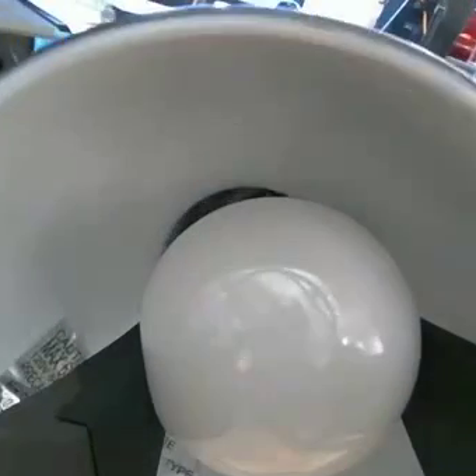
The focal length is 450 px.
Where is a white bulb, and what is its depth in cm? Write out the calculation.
Pixel: (280, 319)
Edges: (146, 363), (417, 318)
Size in the image = √((417 − 146)² + (363 − 318)²) = 275 px
Physical size ≈ 5.0 cm
Distance = focal length × physical size / size in the image = 450 × 5.0 / 275 = 8.2 cm
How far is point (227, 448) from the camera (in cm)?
7.7
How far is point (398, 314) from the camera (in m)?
0.080
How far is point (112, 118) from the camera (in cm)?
9.3
